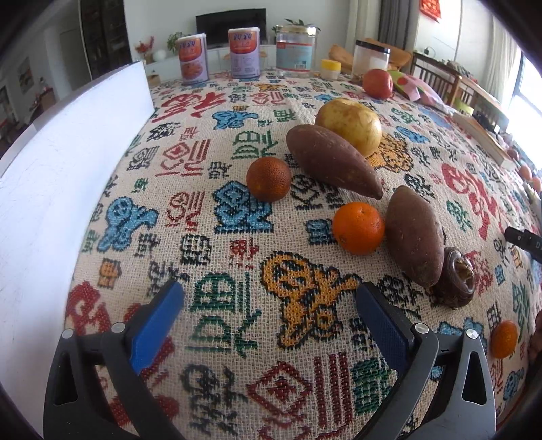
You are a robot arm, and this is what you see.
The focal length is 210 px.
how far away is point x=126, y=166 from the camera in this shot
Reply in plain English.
Point x=126, y=166 lies at roughly 192 mm from the camera.

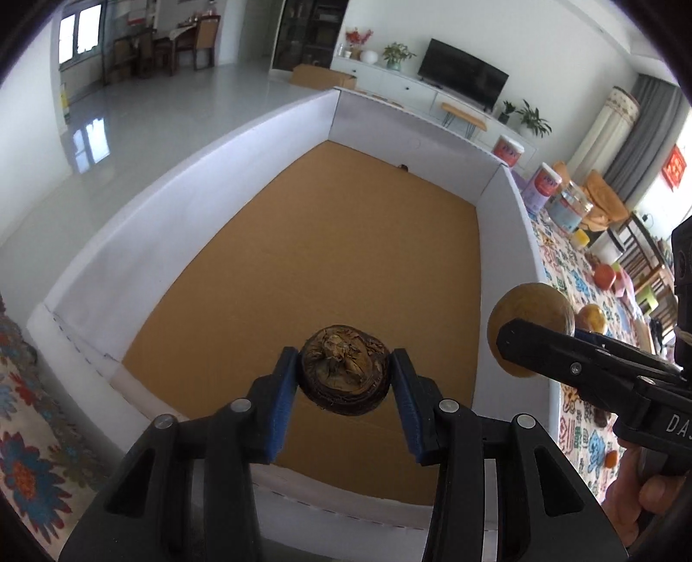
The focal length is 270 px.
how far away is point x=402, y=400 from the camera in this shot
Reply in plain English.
Point x=402, y=400 lies at roughly 92 mm from the camera.

